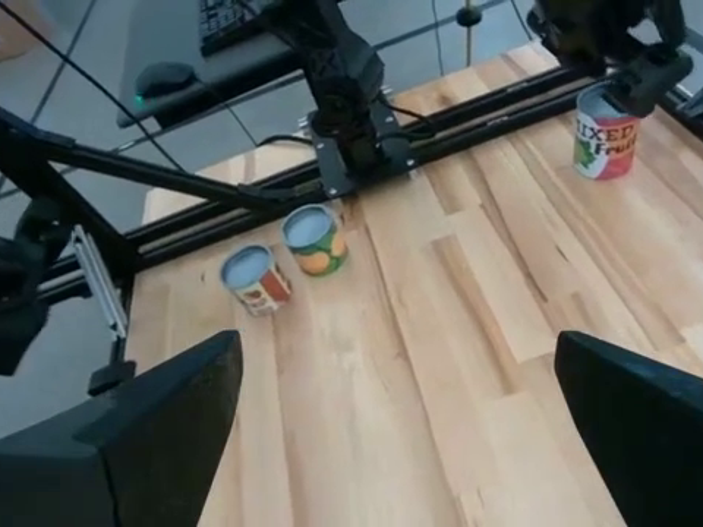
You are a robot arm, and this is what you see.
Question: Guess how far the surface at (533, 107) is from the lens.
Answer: 0.622 m

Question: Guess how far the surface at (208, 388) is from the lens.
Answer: 0.086 m

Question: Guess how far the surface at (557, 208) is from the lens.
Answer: 0.528 m

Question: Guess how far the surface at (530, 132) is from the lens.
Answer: 0.617 m

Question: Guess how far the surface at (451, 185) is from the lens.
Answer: 0.600 m

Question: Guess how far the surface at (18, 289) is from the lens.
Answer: 0.393 m

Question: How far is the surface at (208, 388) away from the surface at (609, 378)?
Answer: 0.074 m

